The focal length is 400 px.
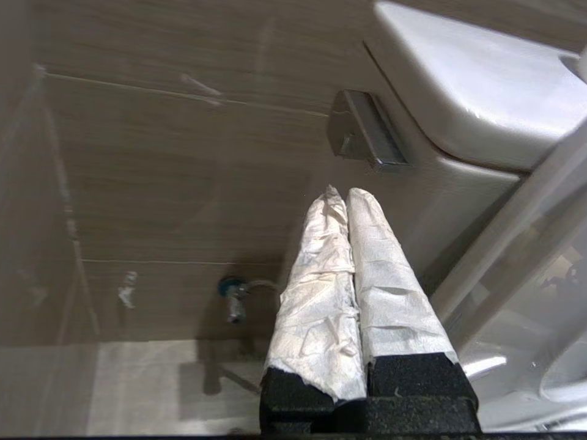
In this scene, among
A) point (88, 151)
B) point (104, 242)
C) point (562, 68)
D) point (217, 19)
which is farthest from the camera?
point (104, 242)

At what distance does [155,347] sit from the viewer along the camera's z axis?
32.76 inches

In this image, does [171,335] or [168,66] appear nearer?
[168,66]

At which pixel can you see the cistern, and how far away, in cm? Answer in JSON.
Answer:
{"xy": [482, 91], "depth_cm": 22.0}

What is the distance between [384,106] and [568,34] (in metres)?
0.37

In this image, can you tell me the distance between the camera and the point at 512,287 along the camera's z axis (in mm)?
217

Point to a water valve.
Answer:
(232, 293)

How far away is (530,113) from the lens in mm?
219

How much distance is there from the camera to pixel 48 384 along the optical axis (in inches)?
18.97

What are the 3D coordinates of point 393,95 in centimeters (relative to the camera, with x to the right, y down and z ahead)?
(6.7, -8.3, 26.3)

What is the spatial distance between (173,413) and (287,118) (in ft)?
1.98

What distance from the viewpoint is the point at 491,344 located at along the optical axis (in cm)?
25.1

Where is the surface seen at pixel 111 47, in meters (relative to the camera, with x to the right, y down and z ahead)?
(-0.175, -0.166, 0.388)

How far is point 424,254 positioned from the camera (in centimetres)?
26.7

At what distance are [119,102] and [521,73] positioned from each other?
0.38m

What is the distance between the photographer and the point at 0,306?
0.34 metres

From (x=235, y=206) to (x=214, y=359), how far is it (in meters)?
0.43

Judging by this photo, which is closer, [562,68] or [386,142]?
[386,142]

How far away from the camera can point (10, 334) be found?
0.36m
